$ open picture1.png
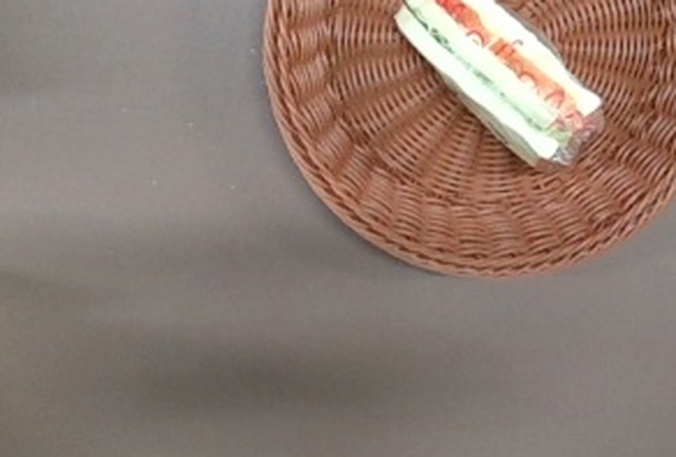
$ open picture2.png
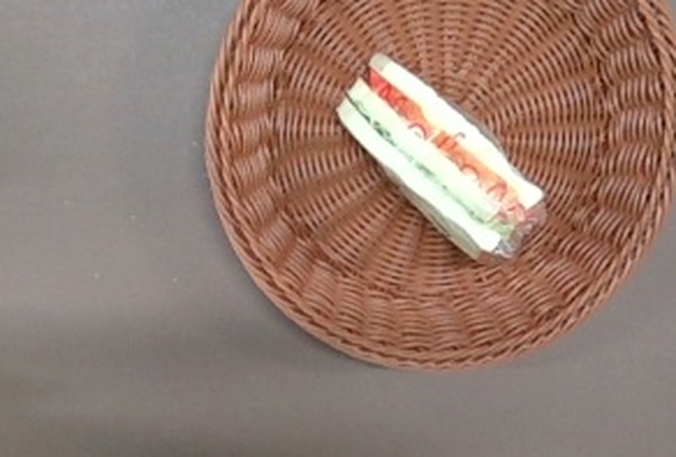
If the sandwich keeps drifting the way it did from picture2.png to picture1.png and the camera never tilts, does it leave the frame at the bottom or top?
top
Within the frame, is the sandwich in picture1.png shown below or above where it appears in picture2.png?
above
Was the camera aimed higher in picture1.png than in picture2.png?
no
